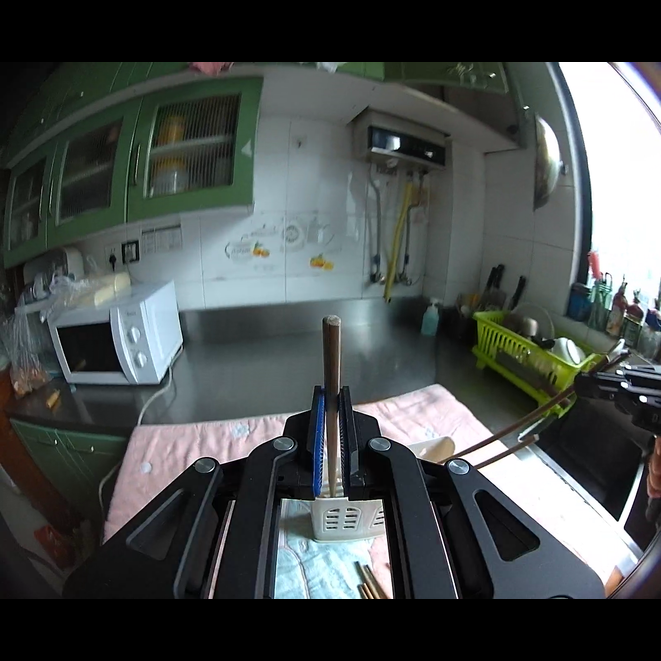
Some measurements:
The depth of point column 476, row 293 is 108.7 cm.
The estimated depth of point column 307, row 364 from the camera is 78.5 cm.
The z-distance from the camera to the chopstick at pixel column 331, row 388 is 11.2 cm.
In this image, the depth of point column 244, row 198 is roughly 55.4 cm.
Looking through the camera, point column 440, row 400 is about 59.0 cm away.
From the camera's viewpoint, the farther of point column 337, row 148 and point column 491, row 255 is point column 491, row 255.
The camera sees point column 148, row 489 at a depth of 29.1 cm.
